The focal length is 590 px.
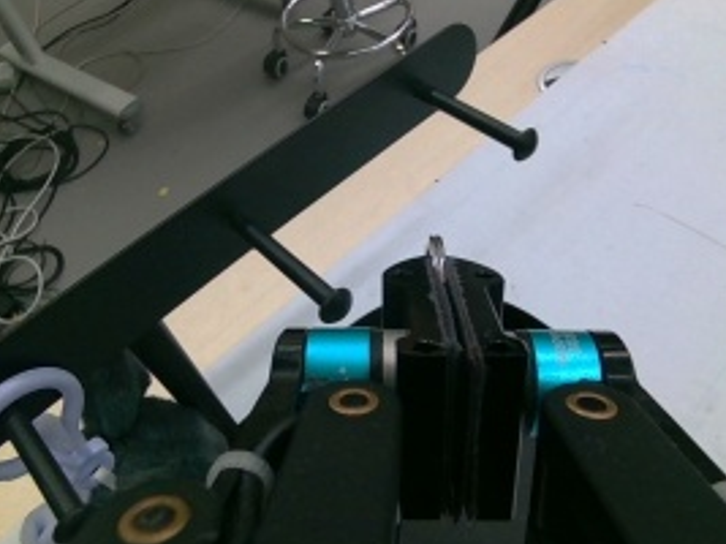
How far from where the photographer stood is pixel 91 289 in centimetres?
13.2

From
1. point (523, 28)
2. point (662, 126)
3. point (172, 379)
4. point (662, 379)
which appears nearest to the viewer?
point (172, 379)

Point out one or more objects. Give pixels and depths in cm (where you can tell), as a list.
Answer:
- pale lilac plastic ring (28, 425)
- black peg rack (213, 246): 15.0 cm
- dark plush toy (150, 431): 18.8 cm

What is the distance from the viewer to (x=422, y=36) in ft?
5.275

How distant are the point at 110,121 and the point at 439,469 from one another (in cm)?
161.8

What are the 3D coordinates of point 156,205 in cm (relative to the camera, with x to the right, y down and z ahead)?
(-46.1, -14.9, 133.5)

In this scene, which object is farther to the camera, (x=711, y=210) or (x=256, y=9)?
(x=256, y=9)

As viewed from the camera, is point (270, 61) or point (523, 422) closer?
point (523, 422)

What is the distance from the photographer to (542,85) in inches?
18.67

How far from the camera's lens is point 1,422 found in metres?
0.127

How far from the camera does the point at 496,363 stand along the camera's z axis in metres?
0.079

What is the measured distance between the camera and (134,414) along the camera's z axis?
18.4 centimetres

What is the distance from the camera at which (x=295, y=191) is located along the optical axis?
160mm

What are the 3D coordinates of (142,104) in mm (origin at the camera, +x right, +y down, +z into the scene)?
(-568, -432, 1543)

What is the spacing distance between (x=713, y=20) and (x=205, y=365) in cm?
48.0

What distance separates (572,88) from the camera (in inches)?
17.48

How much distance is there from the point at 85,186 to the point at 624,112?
1274 millimetres

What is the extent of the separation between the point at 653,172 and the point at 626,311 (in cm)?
11.5
